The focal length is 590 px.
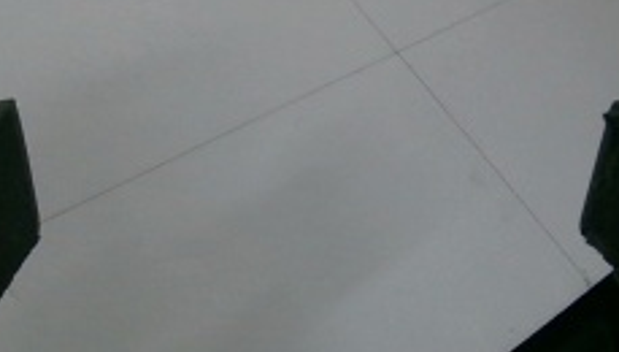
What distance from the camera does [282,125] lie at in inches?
8.04

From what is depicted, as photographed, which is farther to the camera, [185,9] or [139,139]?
[185,9]

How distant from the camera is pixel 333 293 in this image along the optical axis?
0.592ft

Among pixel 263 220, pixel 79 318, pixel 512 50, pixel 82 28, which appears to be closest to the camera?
pixel 79 318

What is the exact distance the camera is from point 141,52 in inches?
8.15

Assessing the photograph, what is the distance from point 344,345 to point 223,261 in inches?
1.73

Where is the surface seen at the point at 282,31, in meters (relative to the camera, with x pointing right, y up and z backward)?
(-0.011, 0.055, -0.224)

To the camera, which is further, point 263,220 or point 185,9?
point 185,9

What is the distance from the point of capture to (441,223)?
0.655 feet

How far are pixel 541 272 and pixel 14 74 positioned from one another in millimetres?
189

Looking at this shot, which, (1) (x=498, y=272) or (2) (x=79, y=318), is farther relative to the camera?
(1) (x=498, y=272)

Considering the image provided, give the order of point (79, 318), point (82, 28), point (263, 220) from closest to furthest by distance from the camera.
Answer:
point (79, 318) < point (263, 220) < point (82, 28)

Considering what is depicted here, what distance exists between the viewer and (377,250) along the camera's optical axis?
0.624ft

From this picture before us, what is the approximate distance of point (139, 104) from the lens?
0.646ft

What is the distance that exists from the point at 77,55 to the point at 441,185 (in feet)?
0.443

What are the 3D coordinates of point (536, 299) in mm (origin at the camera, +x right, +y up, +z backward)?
(73, -40, -194)

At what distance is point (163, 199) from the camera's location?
0.183m

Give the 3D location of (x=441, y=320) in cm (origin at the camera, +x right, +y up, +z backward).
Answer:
(4.1, -4.5, -18.4)

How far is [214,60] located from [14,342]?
11.4cm

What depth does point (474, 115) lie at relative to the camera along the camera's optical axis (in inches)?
8.81

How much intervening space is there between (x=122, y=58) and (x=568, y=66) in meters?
0.176

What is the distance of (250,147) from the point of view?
19.8 centimetres
